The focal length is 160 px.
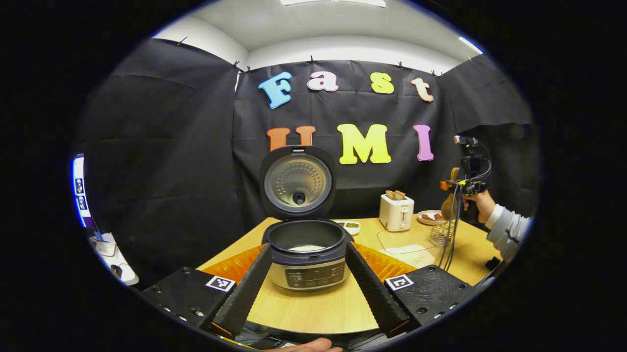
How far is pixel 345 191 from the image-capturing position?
97.2 centimetres

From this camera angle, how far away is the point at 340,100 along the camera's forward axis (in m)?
0.97

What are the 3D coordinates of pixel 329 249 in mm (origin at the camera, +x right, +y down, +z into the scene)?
(35, 177, 301)

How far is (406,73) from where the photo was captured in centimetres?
89.3

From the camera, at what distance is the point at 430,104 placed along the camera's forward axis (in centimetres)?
87.2

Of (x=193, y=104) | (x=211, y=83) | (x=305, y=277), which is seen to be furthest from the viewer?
(x=211, y=83)

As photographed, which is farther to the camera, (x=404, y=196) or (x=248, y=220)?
(x=248, y=220)

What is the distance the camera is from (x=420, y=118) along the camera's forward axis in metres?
0.91

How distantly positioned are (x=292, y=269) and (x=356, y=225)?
1.872 ft

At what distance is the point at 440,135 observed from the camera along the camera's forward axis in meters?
0.88

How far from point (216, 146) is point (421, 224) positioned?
1.30 m

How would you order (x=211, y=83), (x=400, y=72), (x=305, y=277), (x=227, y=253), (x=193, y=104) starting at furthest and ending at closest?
(x=400, y=72) > (x=211, y=83) > (x=193, y=104) > (x=227, y=253) > (x=305, y=277)

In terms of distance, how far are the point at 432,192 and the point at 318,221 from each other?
39.45 inches

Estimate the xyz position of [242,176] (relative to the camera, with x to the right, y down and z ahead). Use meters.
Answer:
(-0.490, -0.005, 1.010)

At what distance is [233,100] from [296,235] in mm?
1136

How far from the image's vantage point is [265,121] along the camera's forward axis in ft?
3.31

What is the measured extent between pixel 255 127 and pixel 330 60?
0.89 metres

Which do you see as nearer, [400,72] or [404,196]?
[404,196]

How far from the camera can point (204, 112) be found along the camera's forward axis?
0.73 m

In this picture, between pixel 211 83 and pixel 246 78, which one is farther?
pixel 246 78

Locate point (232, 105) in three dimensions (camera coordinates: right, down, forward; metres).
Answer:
(-0.600, -0.605, 0.936)

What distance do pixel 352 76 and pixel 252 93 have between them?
2.613ft

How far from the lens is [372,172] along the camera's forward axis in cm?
96.9
